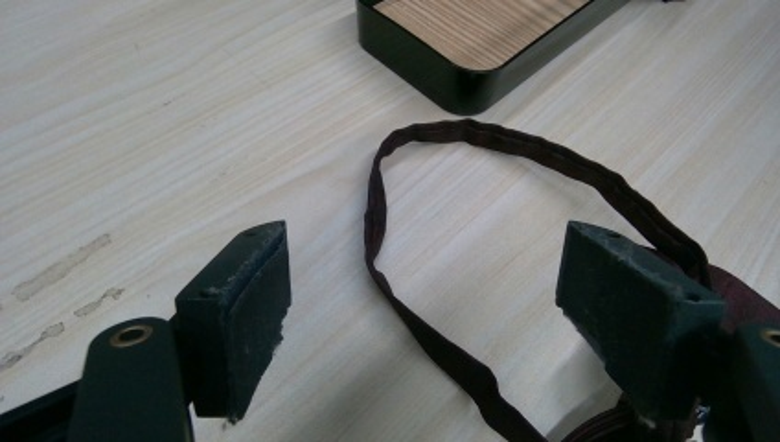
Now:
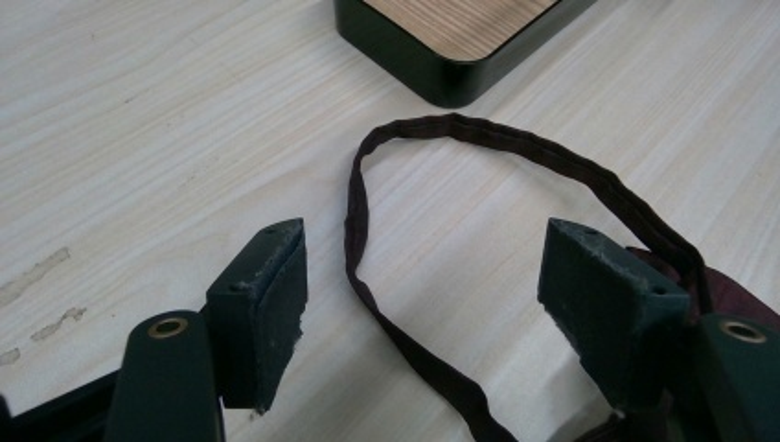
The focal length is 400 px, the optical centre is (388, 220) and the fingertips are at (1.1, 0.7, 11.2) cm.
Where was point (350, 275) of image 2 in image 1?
[369, 265]
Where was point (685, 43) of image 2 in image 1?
[691, 58]
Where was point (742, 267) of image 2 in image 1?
[748, 269]
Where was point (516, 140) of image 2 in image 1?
[526, 145]
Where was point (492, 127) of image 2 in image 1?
[504, 133]
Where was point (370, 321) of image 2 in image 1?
[387, 308]
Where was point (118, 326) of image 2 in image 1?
[153, 306]
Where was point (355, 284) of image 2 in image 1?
[374, 274]
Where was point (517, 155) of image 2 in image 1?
[528, 159]
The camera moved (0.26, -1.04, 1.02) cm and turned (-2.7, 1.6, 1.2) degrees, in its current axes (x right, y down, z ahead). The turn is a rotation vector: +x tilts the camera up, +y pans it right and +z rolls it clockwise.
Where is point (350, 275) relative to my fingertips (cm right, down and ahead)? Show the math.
Match in image 1: (369, 265)
Lens distortion: small
Without the rotation = (369, 265) rotated by (2.7, -1.6, -1.2) degrees = (359, 247)
Shift in y = 247 − 275 = -28 px
Pixels from centre = 247 − 220 = 27 px
Depth = (focal length × move down − pixels from centre × move ahead) / shift = (400 × (-1.04) − 27 × 1.02) / (-28) = (-416 − 27.54) / (-28) = -443.54 / (-28) = 15.8 cm
Right of the camera = (x − centre x) × depth / focal length = (350 − 388) × 15.8 / 400 = -1.5 cm
Down from the camera = (y − centre y) × depth / focal length = (275 − 220) × 15.8 / 400 = 2.2 cm
From the fingertips = (right, down, depth) − fingertips = (-1.5, 2.2, 15.8) − (1.1, 0.7, 11.2) = (-2.6, 1.5, 4.6) cm
Between the fingers? no
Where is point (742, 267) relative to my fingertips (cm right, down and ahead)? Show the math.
Match in image 1: (748, 269)
Lens distortion: small
Without the rotation = (748, 269) rotated by (2.7, -1.6, -1.2) degrees = (728, 242)
Shift in y = 242 − 267 = -25 px
Pixels from centre = 242 − 220 = 22 px
Depth = (focal length × move down − pixels from centre × move ahead) / shift = (400 × (-1.04) − 22 × 1.02) / (-25) = (-416 − 22.44) / (-25) = -438.44 / (-25) = 17.5 cm
Right of the camera ≈ 15.7 cm
Down from the camera ≈ 2.1 cm
From the fingertips = (right, down, depth) − fingertips = (15.7, 2.1, 17.5) − (1.1, 0.7, 11.2) = (14.6, 1.4, 6.3) cm
Between the fingers? no
